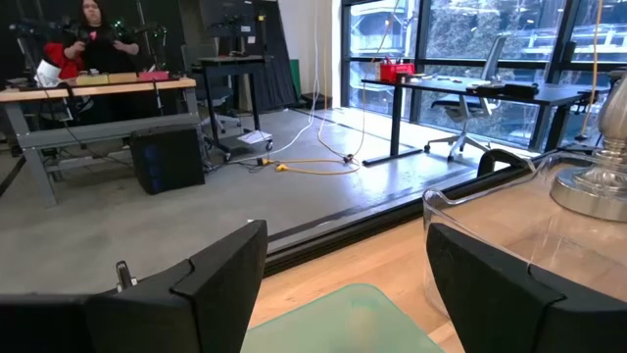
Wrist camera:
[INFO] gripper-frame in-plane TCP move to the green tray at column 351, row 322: Right by 0.5 inches and down by 4.5 inches.
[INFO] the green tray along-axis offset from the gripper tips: 3.0 inches.
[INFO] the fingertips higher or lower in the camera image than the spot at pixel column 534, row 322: Higher.
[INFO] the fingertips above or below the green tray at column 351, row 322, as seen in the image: Above.
